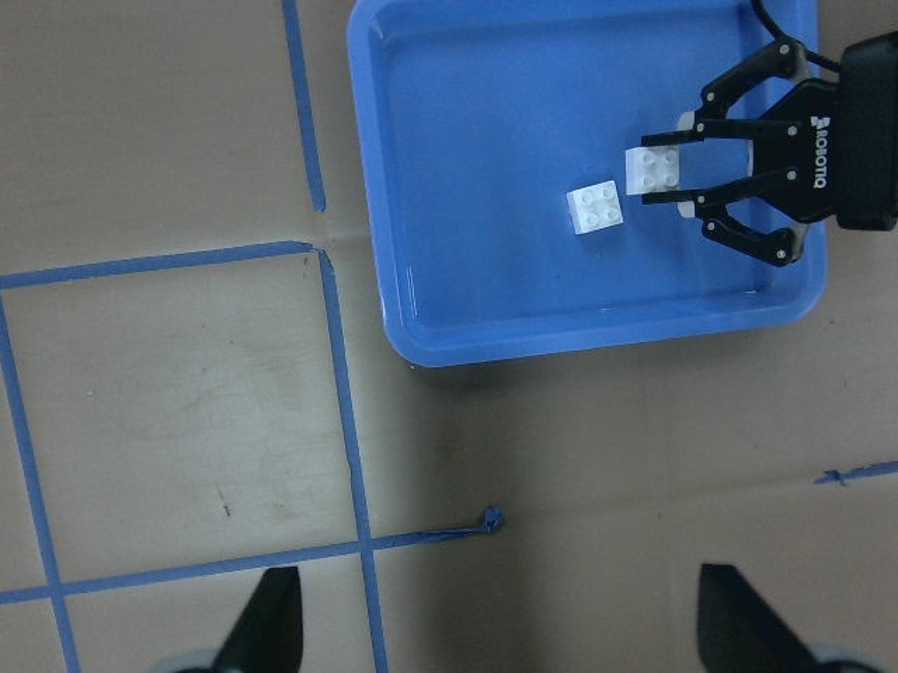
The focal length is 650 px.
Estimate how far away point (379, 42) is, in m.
0.461
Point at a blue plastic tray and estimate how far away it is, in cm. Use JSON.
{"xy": [497, 105], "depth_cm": 48.4}
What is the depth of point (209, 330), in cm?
48.8
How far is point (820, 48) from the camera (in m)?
0.498
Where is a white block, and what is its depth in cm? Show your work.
Pixel: (594, 204)
Edge pixels: (572, 213), (618, 201)
Apparent size = sqrt((618 - 572)^2 + (213 - 201)^2) = 48 px
Actual size ≈ 3.6 cm
Distance = focal length * actual size / apparent size = 650 * 3.6 / 48 = 48.8 cm
